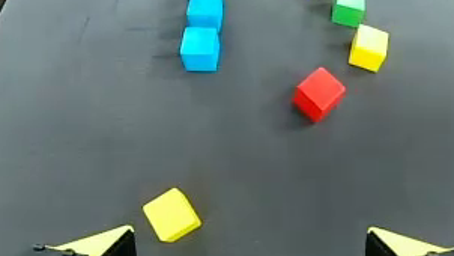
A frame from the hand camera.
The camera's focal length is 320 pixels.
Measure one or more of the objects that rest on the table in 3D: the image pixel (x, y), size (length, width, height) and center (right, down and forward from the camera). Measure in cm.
1. red cube: [320, 92], [3.5, 3.4, 2.8], [7.9, -2.5, 26.6] cm
2. yellow cube: [369, 44], [3.4, 3.3, 3.0], [13.5, -7.5, 27.9] cm
3. blue cube: [200, 47], [3.4, 3.2, 2.7], [-2.4, -7.1, 29.2] cm

